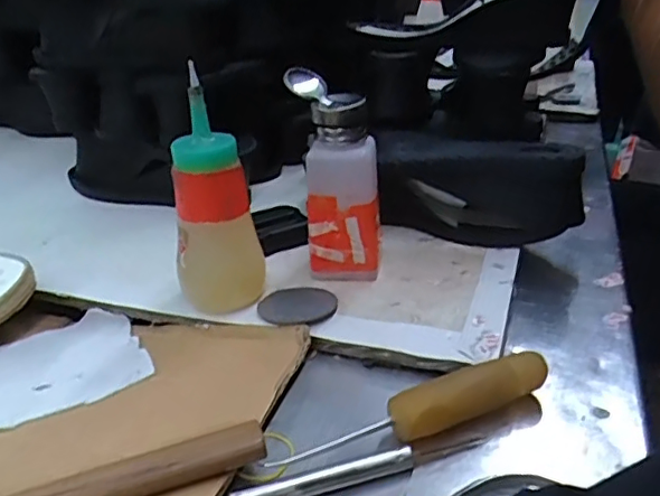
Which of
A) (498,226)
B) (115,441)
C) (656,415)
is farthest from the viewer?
(656,415)

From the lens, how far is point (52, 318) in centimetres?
51.8

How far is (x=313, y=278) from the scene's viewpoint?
505 millimetres

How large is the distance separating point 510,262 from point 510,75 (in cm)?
17.2

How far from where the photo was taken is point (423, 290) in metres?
0.47

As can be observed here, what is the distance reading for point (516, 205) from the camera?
0.54 metres

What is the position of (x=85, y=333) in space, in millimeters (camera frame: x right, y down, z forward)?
(-192, 67, 492)

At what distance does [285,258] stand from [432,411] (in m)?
0.22

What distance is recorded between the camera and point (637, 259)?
800 millimetres

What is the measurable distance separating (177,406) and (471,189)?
0.29m

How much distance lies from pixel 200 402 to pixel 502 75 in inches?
14.89

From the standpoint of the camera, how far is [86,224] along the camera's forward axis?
620 millimetres

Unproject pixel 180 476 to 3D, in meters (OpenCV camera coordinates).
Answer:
(-0.075, 0.115, 0.313)

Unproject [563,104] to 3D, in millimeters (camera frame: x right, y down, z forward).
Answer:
(360, -221, 974)

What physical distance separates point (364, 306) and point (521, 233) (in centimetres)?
17.5

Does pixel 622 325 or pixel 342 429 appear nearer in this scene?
pixel 342 429

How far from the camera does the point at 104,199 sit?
668 mm

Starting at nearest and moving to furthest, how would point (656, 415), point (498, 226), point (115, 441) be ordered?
point (115, 441), point (498, 226), point (656, 415)

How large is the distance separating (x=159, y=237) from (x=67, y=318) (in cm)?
10.7

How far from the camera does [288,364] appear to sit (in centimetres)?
41.0

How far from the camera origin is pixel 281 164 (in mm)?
727

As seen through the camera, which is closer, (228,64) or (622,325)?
(622,325)

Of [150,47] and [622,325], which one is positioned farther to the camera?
[150,47]
